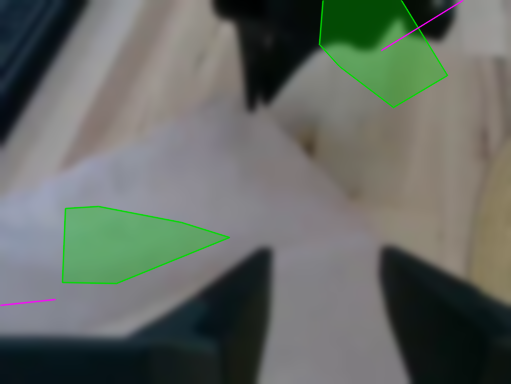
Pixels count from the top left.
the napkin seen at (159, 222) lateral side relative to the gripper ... Left
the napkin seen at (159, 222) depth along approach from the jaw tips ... 0.115 m
